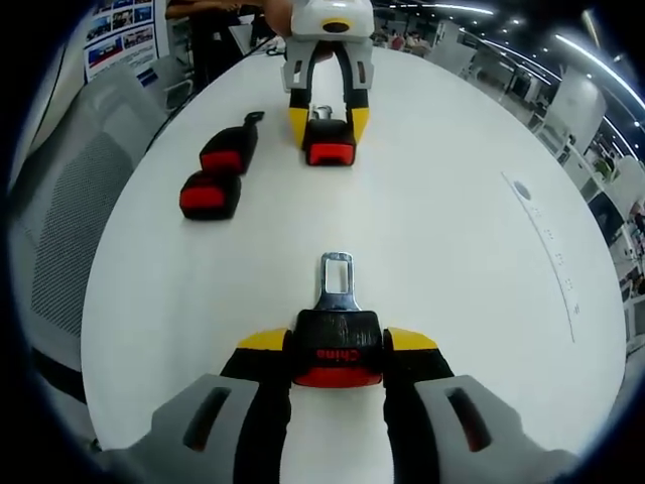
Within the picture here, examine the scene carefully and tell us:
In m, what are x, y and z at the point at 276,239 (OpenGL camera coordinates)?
(-0.042, 0.002, -0.169)

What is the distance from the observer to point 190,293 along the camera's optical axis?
0.136m

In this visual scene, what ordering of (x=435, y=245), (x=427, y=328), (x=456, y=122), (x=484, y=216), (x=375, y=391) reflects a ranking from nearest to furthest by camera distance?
(x=375, y=391) → (x=427, y=328) → (x=435, y=245) → (x=484, y=216) → (x=456, y=122)

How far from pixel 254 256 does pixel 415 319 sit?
0.431 ft

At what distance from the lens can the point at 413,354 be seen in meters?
0.077

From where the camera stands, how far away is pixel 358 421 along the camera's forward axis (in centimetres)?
10.0

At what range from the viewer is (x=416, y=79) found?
48.1cm

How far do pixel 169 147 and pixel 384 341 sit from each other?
0.369 m

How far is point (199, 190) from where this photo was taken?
0.149 meters

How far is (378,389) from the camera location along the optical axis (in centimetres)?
11.2

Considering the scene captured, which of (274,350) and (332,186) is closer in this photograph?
(274,350)

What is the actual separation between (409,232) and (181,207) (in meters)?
0.204

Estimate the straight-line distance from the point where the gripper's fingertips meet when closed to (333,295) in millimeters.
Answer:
29

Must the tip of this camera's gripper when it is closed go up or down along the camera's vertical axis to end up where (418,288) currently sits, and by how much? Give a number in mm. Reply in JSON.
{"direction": "up", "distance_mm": 24}

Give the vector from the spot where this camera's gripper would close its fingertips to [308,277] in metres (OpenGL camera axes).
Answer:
(-0.019, 0.035, -0.028)

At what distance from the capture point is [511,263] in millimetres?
177

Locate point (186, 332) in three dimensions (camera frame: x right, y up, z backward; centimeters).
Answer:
(-10.3, -6.6, -12.0)

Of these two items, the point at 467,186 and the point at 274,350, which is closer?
the point at 274,350

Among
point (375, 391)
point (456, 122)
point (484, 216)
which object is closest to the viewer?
point (375, 391)

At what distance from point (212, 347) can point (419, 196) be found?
0.233 m

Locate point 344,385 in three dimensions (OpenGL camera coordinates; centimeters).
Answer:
(0.8, -8.1, -10.0)

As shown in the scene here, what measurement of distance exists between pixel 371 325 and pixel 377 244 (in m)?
0.076

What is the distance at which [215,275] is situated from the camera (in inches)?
5.77

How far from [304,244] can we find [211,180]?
0.096 m

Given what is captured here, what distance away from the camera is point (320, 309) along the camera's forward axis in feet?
0.440

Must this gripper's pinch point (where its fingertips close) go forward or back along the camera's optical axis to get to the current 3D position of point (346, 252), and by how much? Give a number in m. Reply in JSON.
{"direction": "forward", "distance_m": 0.042}

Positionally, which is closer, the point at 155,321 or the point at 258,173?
the point at 155,321
